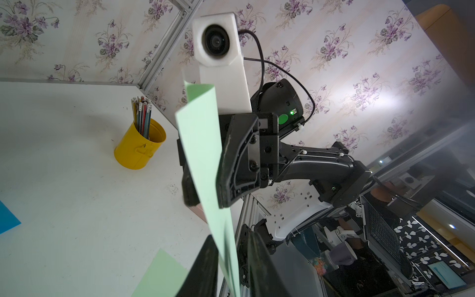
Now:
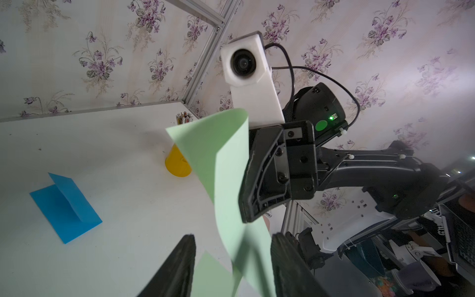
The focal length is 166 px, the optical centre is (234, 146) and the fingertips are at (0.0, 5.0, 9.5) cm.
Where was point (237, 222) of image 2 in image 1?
[215, 206]
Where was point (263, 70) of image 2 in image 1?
[237, 53]
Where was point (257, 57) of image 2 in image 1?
[232, 37]
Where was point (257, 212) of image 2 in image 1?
[232, 198]
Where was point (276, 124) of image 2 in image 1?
[248, 112]
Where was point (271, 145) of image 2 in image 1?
[247, 131]
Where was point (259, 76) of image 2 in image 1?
[232, 59]
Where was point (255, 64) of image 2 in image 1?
[228, 45]
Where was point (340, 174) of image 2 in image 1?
[295, 167]
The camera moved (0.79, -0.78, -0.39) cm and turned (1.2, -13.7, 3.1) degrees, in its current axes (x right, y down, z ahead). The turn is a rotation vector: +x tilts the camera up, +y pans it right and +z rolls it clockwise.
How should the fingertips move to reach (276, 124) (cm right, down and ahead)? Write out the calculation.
In image 1: (248, 112)
Lens distortion: small, but non-square pixels can throw off triangulation
Depth ≈ 15.9 cm
Right of the camera ≈ 4.0 cm
Down from the camera ≈ -1.9 cm
From the fingertips = (right, down, depth) - fingertips = (4.0, -1.9, 15.9) - (0.0, 5.0, 9.5) = (4.0, -6.9, 6.4) cm
If I closed now, would that point be between the fingertips? no
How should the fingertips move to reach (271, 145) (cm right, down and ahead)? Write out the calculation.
In image 1: (247, 131)
Lens distortion: small, but non-square pixels can throw off triangulation
Depth ≈ 12.3 cm
Right of the camera = (x - centre x) * depth / focal length = (271 - 234) * 12.3 / 166 = 2.7 cm
Down from the camera = (y - centre y) * depth / focal length = (145 - 146) * 12.3 / 166 = -0.1 cm
From the fingertips = (right, down, depth) - fingertips = (2.7, -0.1, 12.3) - (0.0, 5.0, 9.5) = (2.7, -5.1, 2.8) cm
If I closed now, would that point be between the fingertips? no
